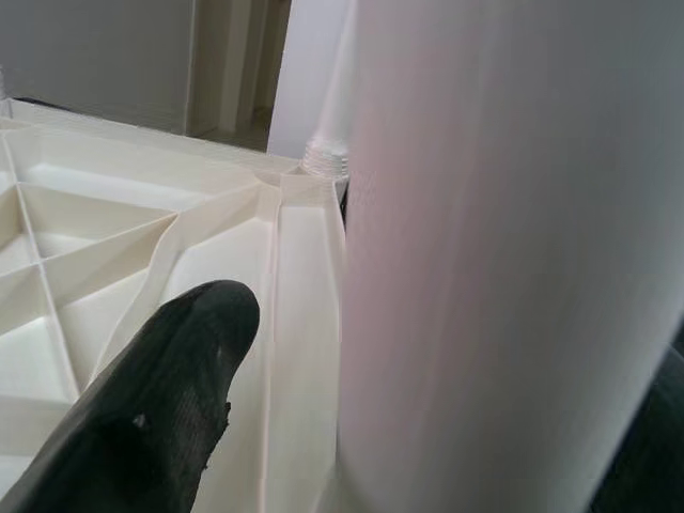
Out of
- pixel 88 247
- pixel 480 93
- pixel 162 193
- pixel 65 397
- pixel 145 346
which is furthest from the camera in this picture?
pixel 162 193

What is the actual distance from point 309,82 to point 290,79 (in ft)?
0.06

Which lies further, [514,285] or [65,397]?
[65,397]

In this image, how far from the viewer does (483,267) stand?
42 mm

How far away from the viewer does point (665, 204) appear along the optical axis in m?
0.04

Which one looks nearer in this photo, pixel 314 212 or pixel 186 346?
pixel 186 346

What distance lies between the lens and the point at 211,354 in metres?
0.07

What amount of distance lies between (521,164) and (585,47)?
0.01 metres

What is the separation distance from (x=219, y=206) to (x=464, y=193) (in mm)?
246

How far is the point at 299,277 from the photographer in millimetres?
227

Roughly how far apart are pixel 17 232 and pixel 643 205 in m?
0.25

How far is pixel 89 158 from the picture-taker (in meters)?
0.28

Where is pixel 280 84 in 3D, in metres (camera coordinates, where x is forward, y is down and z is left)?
(0.363, -0.139, 0.050)

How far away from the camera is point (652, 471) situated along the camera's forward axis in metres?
0.06

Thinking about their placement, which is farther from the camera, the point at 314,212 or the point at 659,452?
the point at 314,212

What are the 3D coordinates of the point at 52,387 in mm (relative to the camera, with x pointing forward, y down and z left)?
(143, 45, 95)

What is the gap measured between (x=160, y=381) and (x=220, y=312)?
0.057ft

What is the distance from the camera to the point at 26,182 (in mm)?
253

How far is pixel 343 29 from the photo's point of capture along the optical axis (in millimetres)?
342

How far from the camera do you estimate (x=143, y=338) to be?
69mm

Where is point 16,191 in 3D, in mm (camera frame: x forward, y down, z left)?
(230, -31, 172)

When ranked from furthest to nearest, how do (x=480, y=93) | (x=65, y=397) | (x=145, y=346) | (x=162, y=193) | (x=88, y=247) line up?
(x=162, y=193)
(x=88, y=247)
(x=65, y=397)
(x=145, y=346)
(x=480, y=93)
